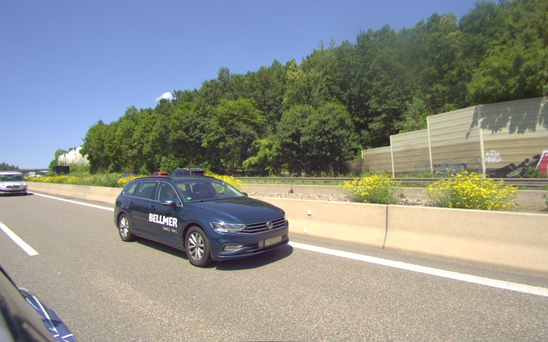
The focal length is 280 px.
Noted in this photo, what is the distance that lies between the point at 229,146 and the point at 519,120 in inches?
1206

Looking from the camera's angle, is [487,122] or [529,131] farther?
[487,122]

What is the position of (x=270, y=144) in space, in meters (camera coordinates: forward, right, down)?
(39.43, 0.10, -3.52)

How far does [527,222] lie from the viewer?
4.18 metres

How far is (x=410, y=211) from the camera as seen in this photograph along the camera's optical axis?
5203 millimetres

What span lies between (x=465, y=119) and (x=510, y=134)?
2.99m

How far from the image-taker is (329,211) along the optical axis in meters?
6.26

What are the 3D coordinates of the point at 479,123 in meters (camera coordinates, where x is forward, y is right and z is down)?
(20.99, 15.42, -3.32)

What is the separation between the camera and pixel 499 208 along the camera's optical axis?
16.5ft

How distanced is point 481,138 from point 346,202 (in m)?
19.5

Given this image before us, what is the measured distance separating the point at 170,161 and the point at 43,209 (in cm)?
4016

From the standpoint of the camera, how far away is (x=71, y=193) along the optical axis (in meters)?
19.5

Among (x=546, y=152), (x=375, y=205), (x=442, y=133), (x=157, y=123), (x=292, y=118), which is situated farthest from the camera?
(x=157, y=123)

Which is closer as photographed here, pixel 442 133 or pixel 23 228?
pixel 23 228

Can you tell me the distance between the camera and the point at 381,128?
38.8 m

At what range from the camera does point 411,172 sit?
1036 inches

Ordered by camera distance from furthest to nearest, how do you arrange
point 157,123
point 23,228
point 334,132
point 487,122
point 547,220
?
point 157,123, point 334,132, point 487,122, point 23,228, point 547,220

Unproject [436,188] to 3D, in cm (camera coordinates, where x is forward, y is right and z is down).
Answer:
(675, 394, 43)

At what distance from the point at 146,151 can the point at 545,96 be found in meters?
57.2

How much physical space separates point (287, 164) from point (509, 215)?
29.8 metres

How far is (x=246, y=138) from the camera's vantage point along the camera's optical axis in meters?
40.3

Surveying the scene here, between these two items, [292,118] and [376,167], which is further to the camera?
[292,118]

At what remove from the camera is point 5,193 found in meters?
21.5
